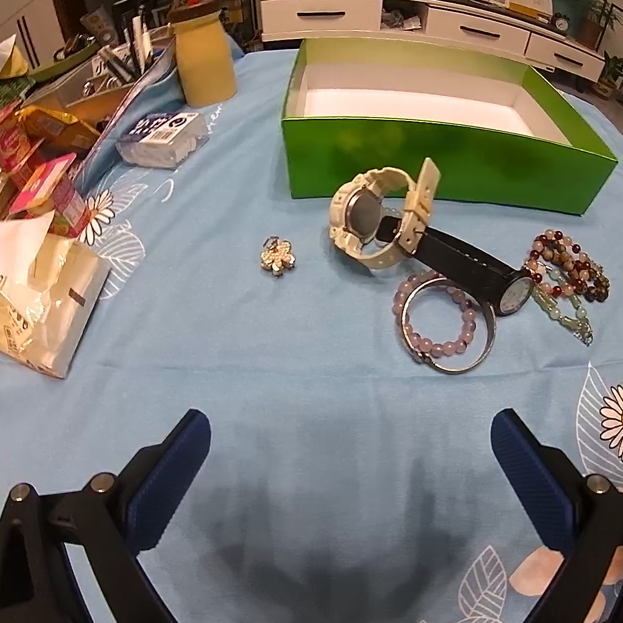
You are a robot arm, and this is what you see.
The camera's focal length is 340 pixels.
Which is further into the scene, the yellow bottle at 201,56 or the black watch at 483,275?
A) the yellow bottle
B) the black watch
A
Is the breadth of the small flower brooch at 276,256 smaller than 1 centimetre?
A) No
B) Yes
A
